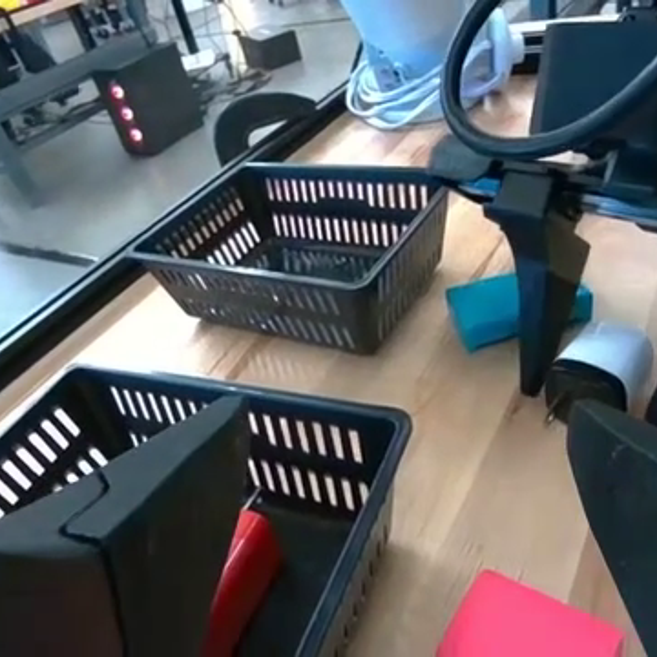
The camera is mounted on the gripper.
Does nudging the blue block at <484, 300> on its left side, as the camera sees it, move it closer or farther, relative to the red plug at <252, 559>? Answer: farther
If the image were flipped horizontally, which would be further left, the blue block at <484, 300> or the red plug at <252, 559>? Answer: the blue block
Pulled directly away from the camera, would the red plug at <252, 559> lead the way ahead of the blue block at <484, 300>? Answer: no
